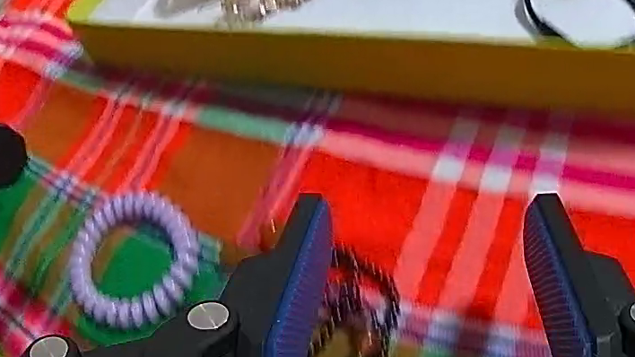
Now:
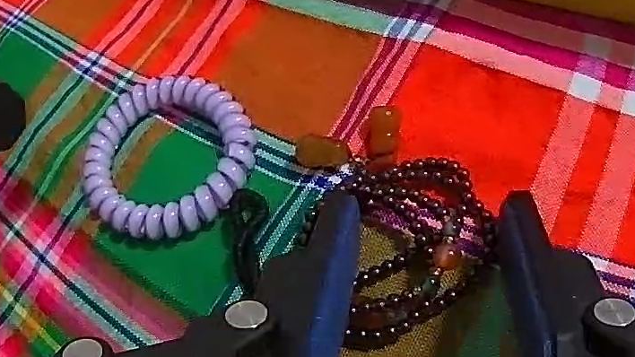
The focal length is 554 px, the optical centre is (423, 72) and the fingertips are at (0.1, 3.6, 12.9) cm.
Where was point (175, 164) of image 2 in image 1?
[134, 265]
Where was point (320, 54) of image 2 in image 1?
[236, 166]
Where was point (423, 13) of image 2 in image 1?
[316, 119]
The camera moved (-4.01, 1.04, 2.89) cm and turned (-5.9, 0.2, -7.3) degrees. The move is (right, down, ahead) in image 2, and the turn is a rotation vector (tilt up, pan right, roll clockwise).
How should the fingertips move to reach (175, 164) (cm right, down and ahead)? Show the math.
In image 1: (134, 265)
Lens distortion: too large to triangulate
Estimated depth ~ 14.2 cm
Right of the camera ~ -6.9 cm
Down from the camera ~ 2.6 cm
From the fingertips = (right, down, depth) - fingertips = (-6.9, 2.6, 14.2) - (0.1, 3.6, 12.9) = (-7.0, -1.0, 1.3) cm
Would closing now pinch that exact spot? no
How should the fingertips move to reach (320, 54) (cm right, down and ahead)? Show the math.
In image 1: (236, 166)
Lens distortion: too large to triangulate
Estimated depth ~ 16.3 cm
Right of the camera = (x - centre x) * depth / focal length = (320 - 423) * 16.3 / 554 = -3.0 cm
Down from the camera = (y - centre y) * depth / focal length = (54 - 72) * 16.3 / 554 = -0.5 cm
From the fingertips = (right, down, depth) - fingertips = (-3.0, -0.5, 16.3) - (0.1, 3.6, 12.9) = (-3.1, -4.1, 3.4) cm
Would closing now pinch that exact spot? no
